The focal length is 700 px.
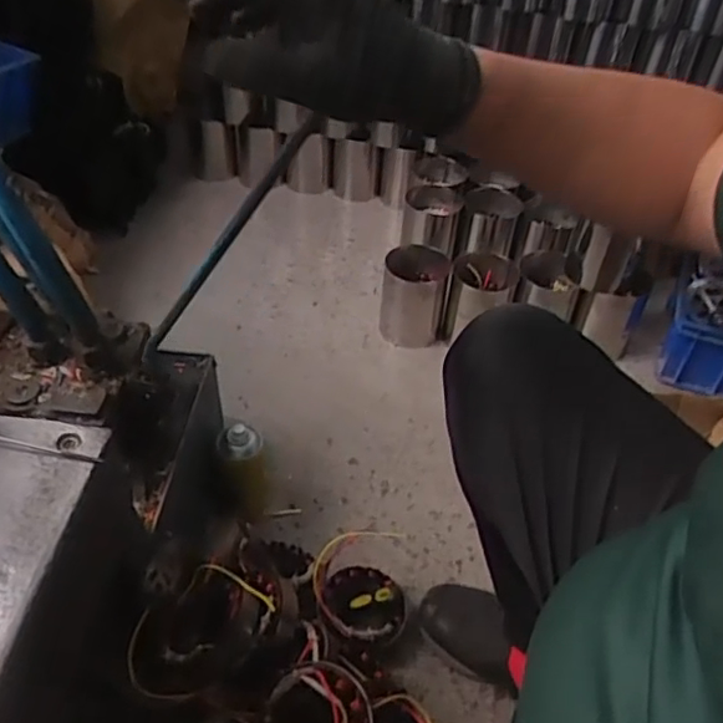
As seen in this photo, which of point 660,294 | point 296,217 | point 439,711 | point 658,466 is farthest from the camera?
point 296,217

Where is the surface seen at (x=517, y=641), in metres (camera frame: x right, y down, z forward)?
(0.175, 0.316, 0.788)

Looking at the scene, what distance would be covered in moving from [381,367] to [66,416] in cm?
70.0

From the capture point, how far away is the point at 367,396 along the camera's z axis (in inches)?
48.81

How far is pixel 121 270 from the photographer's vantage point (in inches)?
58.17

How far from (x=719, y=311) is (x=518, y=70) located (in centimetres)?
81.1

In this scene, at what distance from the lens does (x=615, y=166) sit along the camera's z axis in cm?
47.1

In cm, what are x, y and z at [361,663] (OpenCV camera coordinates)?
(0.0, 35.8, 82.6)

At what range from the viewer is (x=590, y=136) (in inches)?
18.19

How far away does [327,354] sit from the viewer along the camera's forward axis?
4.332 feet

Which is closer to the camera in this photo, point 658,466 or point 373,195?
point 658,466

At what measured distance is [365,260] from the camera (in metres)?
1.512

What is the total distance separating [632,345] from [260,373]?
2.385 ft

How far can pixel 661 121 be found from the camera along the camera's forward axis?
1.545 feet

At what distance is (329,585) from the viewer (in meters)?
0.931

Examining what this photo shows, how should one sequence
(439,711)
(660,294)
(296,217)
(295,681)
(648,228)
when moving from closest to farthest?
(648,228), (295,681), (439,711), (660,294), (296,217)

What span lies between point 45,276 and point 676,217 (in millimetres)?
559

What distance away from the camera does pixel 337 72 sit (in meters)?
0.388

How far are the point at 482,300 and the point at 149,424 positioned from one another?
24.95 inches

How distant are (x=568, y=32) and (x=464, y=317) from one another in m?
0.691

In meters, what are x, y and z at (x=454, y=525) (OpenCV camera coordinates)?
(0.141, 0.248, 1.053)

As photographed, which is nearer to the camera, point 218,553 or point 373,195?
point 218,553
